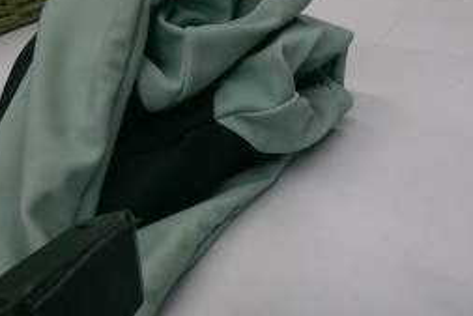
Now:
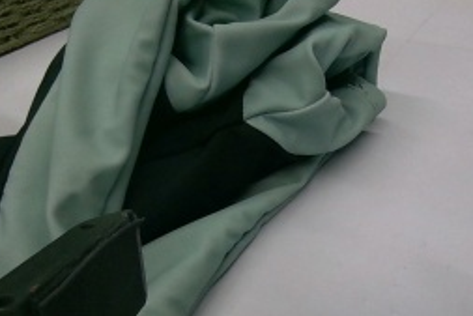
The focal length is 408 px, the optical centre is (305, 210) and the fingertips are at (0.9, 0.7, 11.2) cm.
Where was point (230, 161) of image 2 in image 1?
[200, 155]
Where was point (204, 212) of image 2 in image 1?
[177, 208]
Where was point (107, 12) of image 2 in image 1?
[77, 8]
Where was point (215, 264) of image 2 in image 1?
[187, 256]
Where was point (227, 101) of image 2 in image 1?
[198, 101]
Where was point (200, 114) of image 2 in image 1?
[173, 114]
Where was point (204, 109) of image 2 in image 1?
[177, 109]
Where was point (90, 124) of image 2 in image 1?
[63, 122]
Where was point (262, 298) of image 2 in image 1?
[233, 289]
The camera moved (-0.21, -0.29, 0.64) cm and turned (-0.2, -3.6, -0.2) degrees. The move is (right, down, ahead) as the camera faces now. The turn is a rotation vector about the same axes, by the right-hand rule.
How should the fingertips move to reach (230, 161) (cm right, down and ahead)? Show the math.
In image 1: (200, 155)
Lens distortion: small
With the camera's turn undone = (200, 155) rotated by (0.2, 3.6, 0.2) degrees = (227, 154)
Disparity in y = 154 - 161 = -7 px, too small to triangulate
Depth by eye ≈ 16.4 cm
Right of the camera = (x - centre x) * depth / focal length = (230 - 305) * 16.4 / 408 = -3.0 cm
Down from the camera = (y - centre y) * depth / focal length = (161 - 210) * 16.4 / 408 = -2.0 cm
Offset = (right, down, depth) - fingertips = (-3.0, -2.0, 16.4) - (0.9, 0.7, 11.2) = (-3.9, -2.7, 5.2) cm
Between the fingers? no
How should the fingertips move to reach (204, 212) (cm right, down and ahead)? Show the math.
In image 1: (177, 208)
Lens distortion: small
With the camera's turn undone = (177, 208) rotated by (0.2, 3.6, 0.2) degrees = (205, 206)
Disparity in y = 206 - 212 = -6 px, too small to triangulate
Depth by eye ≈ 16.9 cm
Right of the camera = (x - centre x) * depth / focal length = (204 - 305) * 16.9 / 408 = -4.2 cm
Down from the camera = (y - centre y) * depth / focal length = (212 - 210) * 16.9 / 408 = 0.1 cm
Offset = (right, down, depth) - fingertips = (-4.2, 0.1, 16.9) - (0.9, 0.7, 11.2) = (-5.1, -0.6, 5.7) cm
Between the fingers? no
